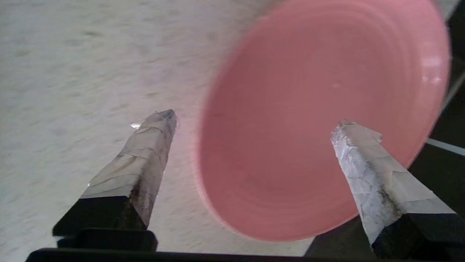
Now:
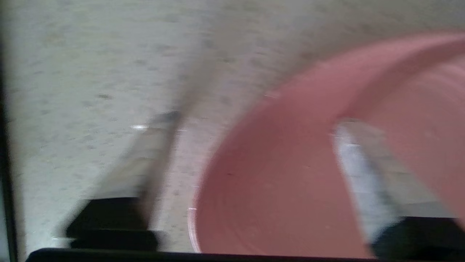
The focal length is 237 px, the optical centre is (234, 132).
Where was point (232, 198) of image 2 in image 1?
[223, 133]
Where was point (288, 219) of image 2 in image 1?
[269, 151]
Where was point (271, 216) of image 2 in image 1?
[255, 149]
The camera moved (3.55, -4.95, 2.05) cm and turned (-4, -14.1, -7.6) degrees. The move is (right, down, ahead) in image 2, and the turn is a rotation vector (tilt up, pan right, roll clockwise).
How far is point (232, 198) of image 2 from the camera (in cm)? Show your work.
Match in image 1: (223, 133)
Lens distortion: small
Corrected for the turn = (223, 133) rotated by (4, 14.1, 7.6) degrees = (283, 119)
Disparity in y = 119 - 198 = -79 px
Pixels from centre = 119 - 132 = -13 px
Depth = (focal length * move down - pixels from centre * move ahead) / disparity = (237 * (-4.95) - (-13) * 2.05) / (-79) = (-1173.15 - (-26.65)) / (-79) = -1146.5 / (-79) = 14.5 cm
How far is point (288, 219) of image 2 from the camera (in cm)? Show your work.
Match in image 1: (269, 151)
Lens distortion: small
Corrected for the turn = (269, 151) rotated by (4, 14.1, 7.6) degrees = (330, 144)
Disparity in y = 144 - 219 = -75 px
Pixels from centre = 144 - 132 = 12 px
Depth = (focal length * move down - pixels from centre * move ahead) / disparity = (237 * (-4.95) - 12 * 2.05) / (-75) = (-1173.15 - 24.6) / (-75) = -1197.75 / (-75) = 16.0 cm
